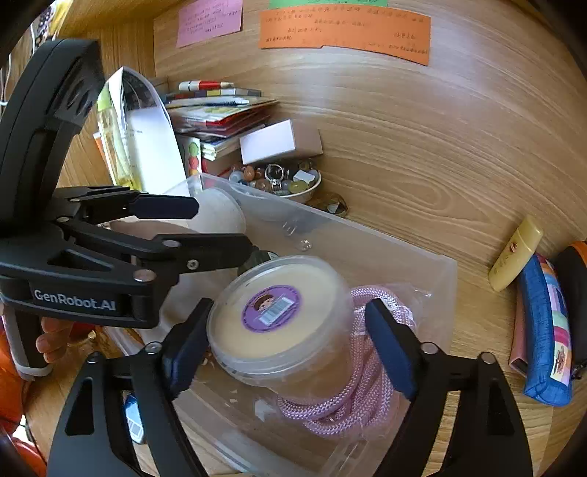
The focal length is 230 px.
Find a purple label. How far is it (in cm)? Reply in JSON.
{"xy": [274, 305], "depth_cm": 9.8}
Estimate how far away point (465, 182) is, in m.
0.198
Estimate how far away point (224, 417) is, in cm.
12.1
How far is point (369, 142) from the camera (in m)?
0.236
